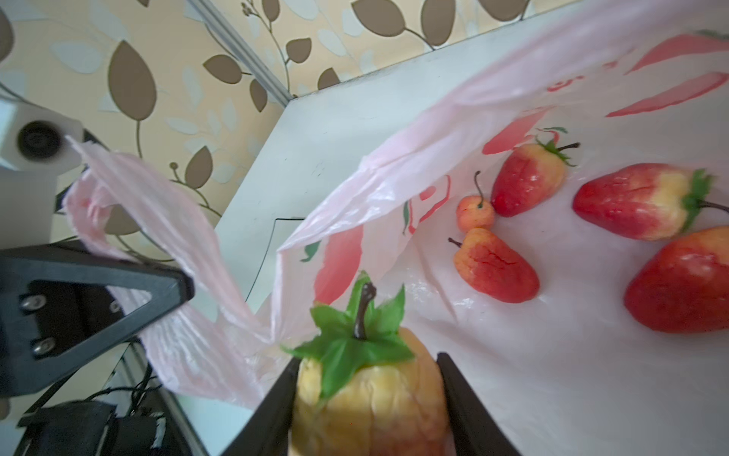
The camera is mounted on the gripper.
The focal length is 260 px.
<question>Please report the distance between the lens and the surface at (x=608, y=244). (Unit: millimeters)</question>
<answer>219 mm</answer>
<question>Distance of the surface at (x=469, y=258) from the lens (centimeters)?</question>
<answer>22.9 cm</answer>
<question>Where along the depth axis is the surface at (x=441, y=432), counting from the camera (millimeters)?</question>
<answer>65 mm</answer>
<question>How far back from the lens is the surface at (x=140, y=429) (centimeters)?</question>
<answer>37.6 cm</answer>
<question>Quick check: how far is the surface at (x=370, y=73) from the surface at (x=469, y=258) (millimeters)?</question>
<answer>515 mm</answer>
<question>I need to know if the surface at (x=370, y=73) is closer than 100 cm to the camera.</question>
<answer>yes</answer>
